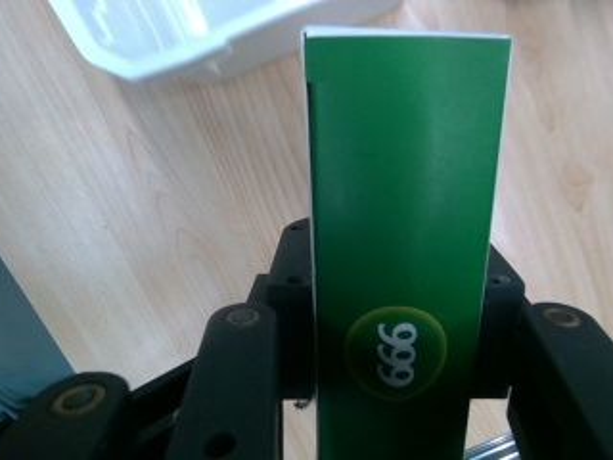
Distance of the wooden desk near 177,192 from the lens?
Estimated at 307 millimetres.
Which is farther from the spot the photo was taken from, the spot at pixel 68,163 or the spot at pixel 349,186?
The spot at pixel 68,163 is more distant.
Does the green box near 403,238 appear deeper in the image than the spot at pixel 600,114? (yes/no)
No.
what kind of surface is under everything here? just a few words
light wood-grain tabletop
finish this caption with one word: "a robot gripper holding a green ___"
box
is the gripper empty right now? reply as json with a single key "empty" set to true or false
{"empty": false}
